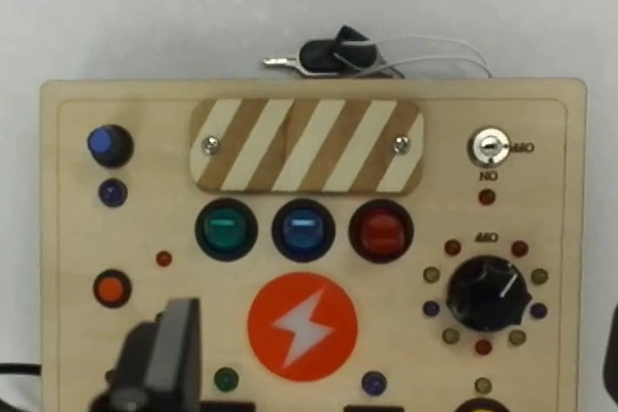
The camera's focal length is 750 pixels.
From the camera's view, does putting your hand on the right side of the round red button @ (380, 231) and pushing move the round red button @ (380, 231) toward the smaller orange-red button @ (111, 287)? yes
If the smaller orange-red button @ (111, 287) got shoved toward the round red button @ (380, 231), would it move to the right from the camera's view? yes
